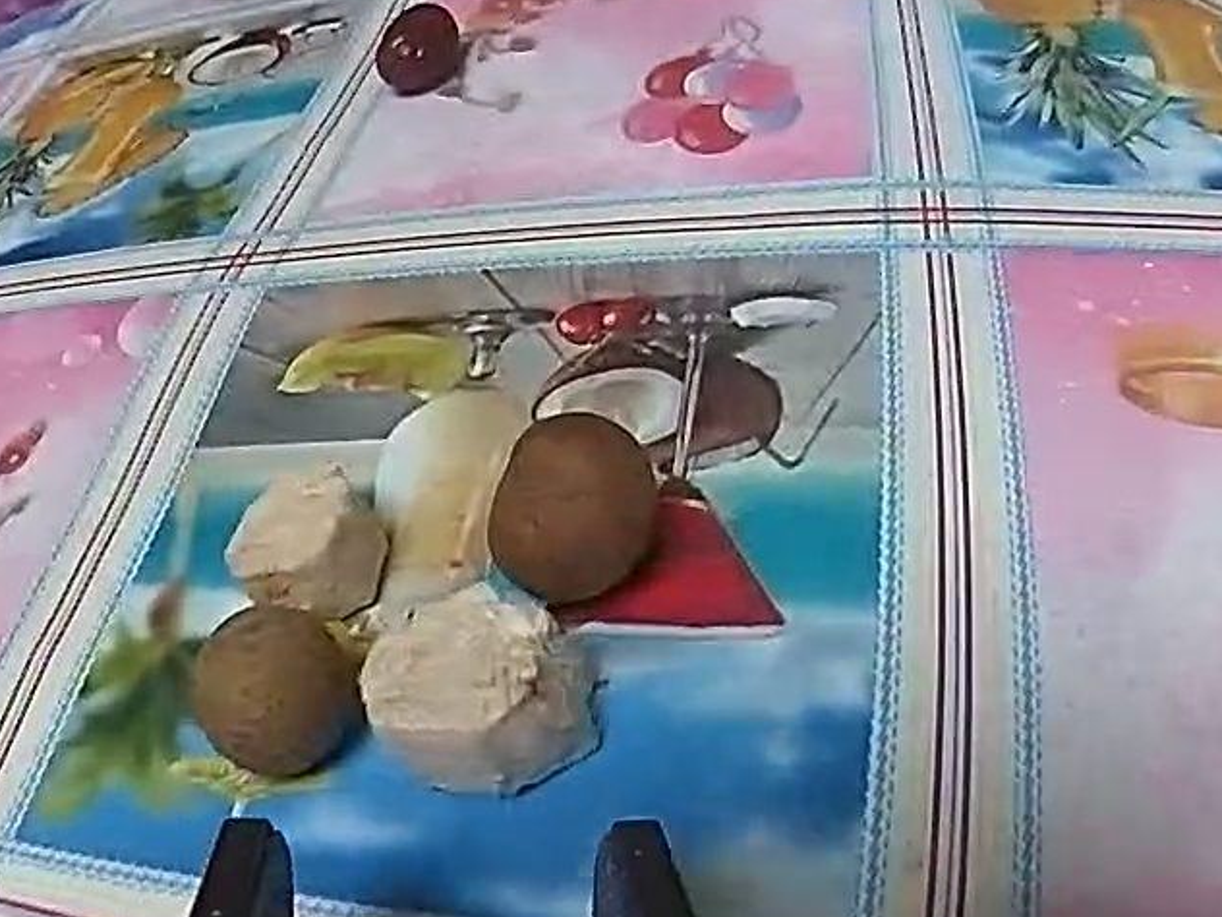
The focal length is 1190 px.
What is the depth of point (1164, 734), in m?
0.130
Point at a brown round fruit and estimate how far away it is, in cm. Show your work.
Pixel: (577, 488)
Endpoints: (502, 476), (651, 545)
Size in the image = sqrt((651 - 502)^2 + (545 - 476)^2) = 164 px
Physical size: about 2.2 cm
Depth = focal length * physical size / size in the image = 1190 * 2.2 / 164 = 16.0 cm
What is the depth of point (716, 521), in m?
0.173
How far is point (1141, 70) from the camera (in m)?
0.217
